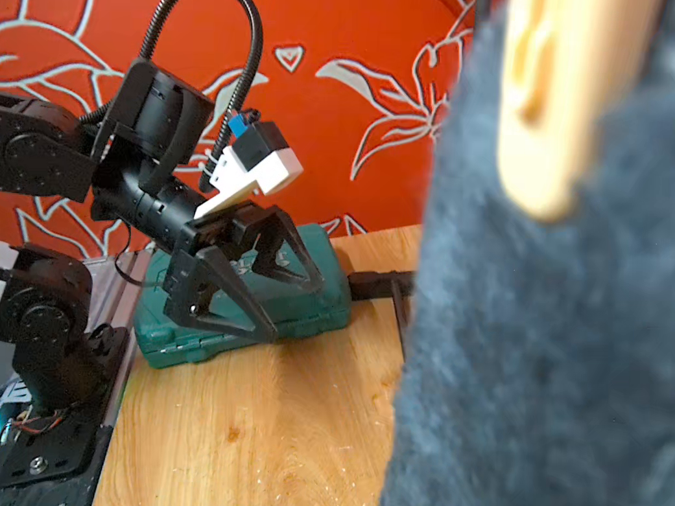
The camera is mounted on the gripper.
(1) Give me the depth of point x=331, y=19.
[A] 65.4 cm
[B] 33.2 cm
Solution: [A] 65.4 cm
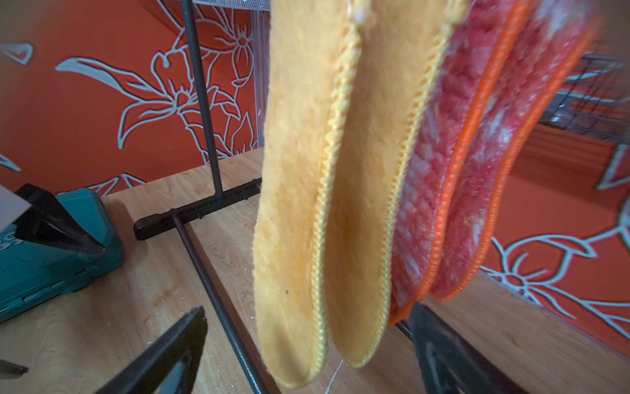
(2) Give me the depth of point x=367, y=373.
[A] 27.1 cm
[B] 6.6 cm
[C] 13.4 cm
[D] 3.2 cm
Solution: [A] 27.1 cm
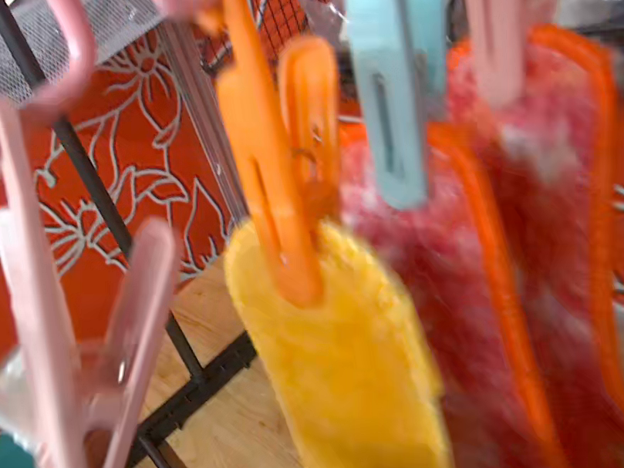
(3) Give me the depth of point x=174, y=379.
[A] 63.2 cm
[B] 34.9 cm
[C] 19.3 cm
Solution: [A] 63.2 cm
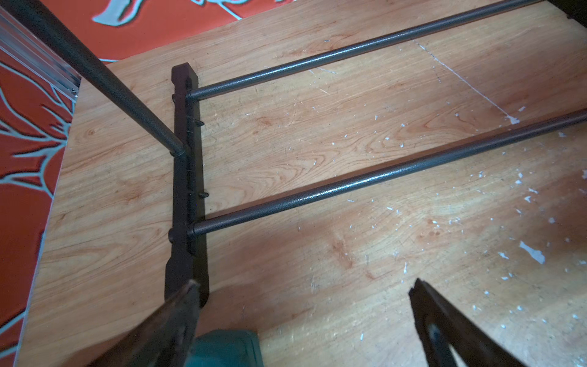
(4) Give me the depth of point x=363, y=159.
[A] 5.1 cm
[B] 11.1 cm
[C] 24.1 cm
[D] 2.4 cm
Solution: [C] 24.1 cm
